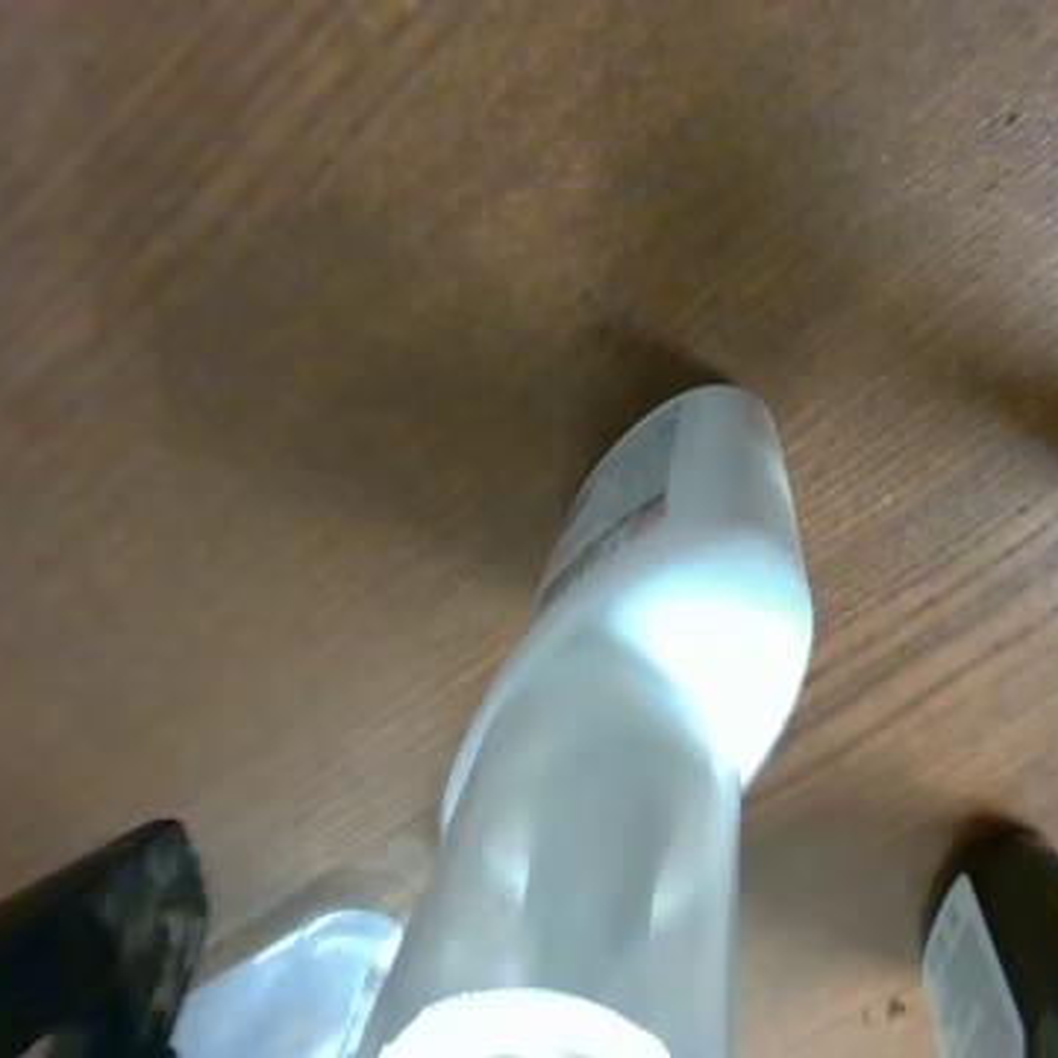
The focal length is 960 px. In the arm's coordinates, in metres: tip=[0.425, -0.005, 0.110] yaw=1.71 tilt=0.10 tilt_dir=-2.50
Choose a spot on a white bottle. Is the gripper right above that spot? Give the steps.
White bottle: at (568, 938)
Where the gripper would land: (659, 875)
Offset right in the image ≈ -0.008 m
Offset up in the image ≈ 0.004 m
Image right, in the arm's axes = (cos(yaw), sin(yaw)) = (cos(1.71), sin(1.71)) = (-0.139, 0.990)
Image up, in the arm's axes = (-sin(yaw), cos(yaw)) = (-0.990, -0.139)
Move = offset right · image right + offset up · image up = -0.008 · (-0.139, 0.990) + 0.004 · (-0.990, -0.139) = (-0.003, -0.008) m
Target = tip + move = (0.425, -0.005) + (-0.003, -0.008) = (0.422, -0.013) m
Distance to move = √((-0.003)² + (-0.008)²) = 0.009 m
Lined up (within 0.02 m)? 0.009 < 0.02, so yes
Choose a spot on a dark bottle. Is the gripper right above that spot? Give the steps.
Dark bottle: at (1033, 985)
Where the gripper would land: (659, 875)
Offset right in the image ≈ 0.070 m
Offset up in the image ≈ -0.085 m
Image right, in the arm's axes = (cos(yaw), sin(yaw)) = (cos(1.71), sin(1.71)) = (-0.139, 0.990)
Image up, in the arm's axes = (-sin(yaw), cos(yaw)) = (-0.990, -0.139)
Move = offset right · image right + offset up · image up = 0.070 · (-0.139, 0.990) + (-0.085) · (-0.990, -0.139) = (0.074, 0.081) m
Target = tip + move = (0.425, -0.005) + (0.074, 0.081) = (0.499, 0.076) m
Distance to move = √(0.074² + 0.081²) = 0.110 m
Lined up (within 0.02 m)? 0.110 ≥ 0.02, so no
